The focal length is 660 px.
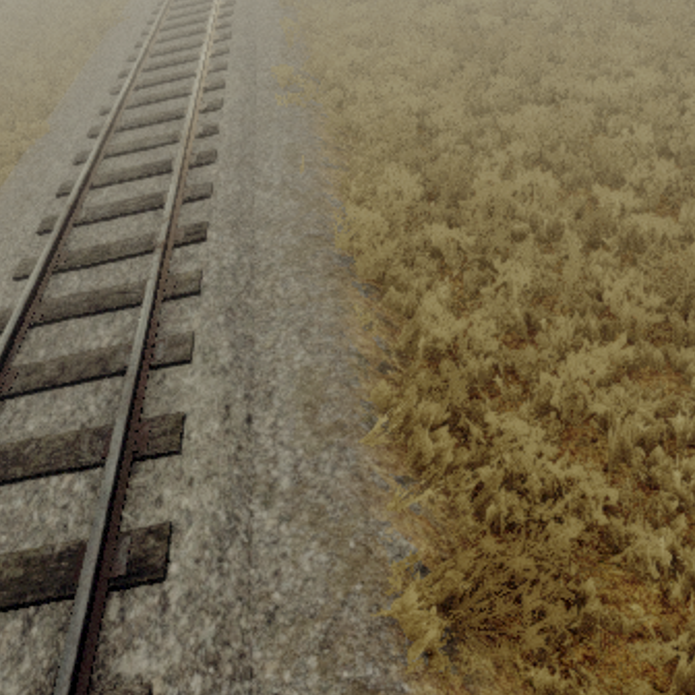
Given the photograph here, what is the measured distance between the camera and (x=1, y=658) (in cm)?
450

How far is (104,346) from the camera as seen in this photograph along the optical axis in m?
6.72

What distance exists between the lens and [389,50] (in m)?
13.0

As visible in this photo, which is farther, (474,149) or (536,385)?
(474,149)

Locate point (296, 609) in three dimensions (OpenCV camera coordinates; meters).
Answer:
(-0.35, 1.68, 4.63)

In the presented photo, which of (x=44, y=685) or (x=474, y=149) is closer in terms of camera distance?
(x=44, y=685)

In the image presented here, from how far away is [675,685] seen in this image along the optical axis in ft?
13.7

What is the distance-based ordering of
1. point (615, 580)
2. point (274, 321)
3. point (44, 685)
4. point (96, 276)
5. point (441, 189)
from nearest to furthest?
point (44, 685), point (615, 580), point (274, 321), point (96, 276), point (441, 189)

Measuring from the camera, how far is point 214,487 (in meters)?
5.28

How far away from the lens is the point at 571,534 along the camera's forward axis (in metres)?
4.81

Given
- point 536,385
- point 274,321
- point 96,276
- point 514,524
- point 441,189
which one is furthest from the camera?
point 441,189

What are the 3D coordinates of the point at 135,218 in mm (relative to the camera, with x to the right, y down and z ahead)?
(-2894, -1779, 8646)

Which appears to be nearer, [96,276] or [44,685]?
[44,685]

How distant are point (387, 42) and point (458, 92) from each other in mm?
4076

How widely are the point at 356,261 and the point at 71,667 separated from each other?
4.76 meters

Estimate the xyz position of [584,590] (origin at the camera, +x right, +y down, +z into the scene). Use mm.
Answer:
(1535, 1552, 4763)

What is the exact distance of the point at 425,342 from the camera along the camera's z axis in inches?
254

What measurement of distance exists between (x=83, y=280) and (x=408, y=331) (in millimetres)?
3966

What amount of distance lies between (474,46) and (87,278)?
9198mm

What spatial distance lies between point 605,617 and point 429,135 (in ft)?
24.4

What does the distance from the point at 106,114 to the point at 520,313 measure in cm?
922

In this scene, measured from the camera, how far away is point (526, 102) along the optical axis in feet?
34.7

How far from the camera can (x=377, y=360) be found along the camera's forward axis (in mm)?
6509
